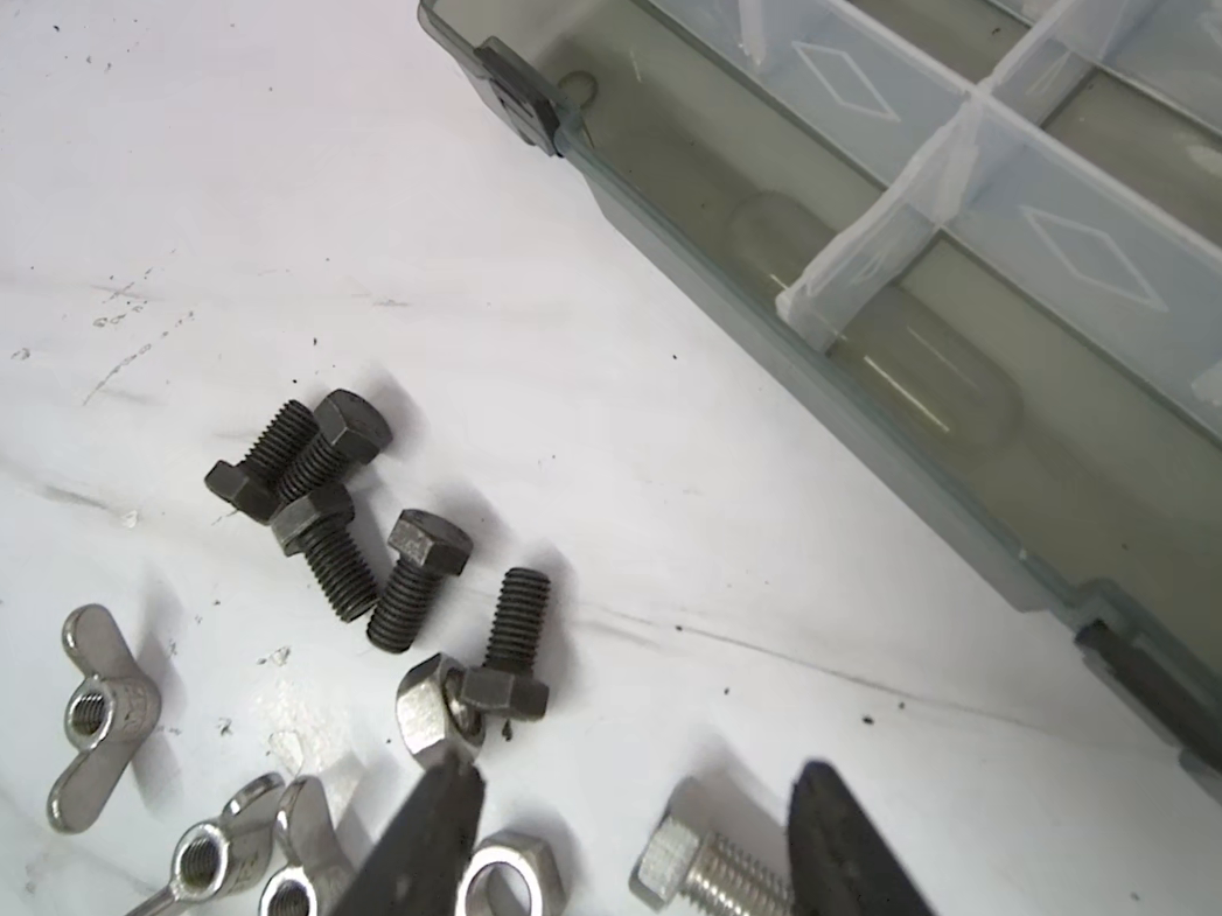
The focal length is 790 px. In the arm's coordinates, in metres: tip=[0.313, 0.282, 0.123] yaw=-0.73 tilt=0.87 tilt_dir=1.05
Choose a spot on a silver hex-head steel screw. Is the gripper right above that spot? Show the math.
Silver hex-head steel screw: pixel (695, 879)
Going straight down, the gripper lands at: (720, 743)
Offset right in the picture ≈ -0.005 m
Offset up in the picture ≈ -0.025 m
Picture right, in the arm's axes = (cos(yaw), sin(yaw)) = (cos(-0.73), sin(-0.73)) = (0.745, -0.667)
Picture up, in the arm's axes = (-sin(yaw), cos(yaw)) = (0.667, 0.745)
Move = offset right × picture right + offset up × picture up = -0.005 × (0.745, -0.667) + (-0.025) × (0.667, 0.745) = (-0.020, -0.015) m
New position = tip + move = (0.313, 0.282) + (-0.020, -0.015) = (0.293, 0.267) m
Length of the move = √((-0.020)² + (-0.015)²) = 0.025 m
Lined up (within 0.02 m)? 0.025 ≥ 0.02, so no
